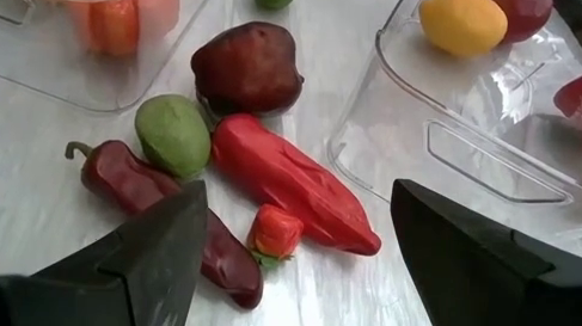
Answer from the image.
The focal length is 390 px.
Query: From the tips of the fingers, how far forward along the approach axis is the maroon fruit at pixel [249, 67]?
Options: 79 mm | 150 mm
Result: 150 mm
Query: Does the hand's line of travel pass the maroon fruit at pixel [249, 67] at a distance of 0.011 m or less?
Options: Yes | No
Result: No
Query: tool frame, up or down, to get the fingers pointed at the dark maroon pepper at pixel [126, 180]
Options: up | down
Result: down
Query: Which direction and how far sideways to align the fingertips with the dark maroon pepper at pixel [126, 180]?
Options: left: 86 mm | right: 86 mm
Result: left: 86 mm
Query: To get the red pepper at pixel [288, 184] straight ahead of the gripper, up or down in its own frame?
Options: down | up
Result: down
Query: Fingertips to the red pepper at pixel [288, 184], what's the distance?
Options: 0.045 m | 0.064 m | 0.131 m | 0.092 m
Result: 0.131 m
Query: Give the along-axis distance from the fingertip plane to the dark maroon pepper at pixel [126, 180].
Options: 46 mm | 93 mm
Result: 93 mm
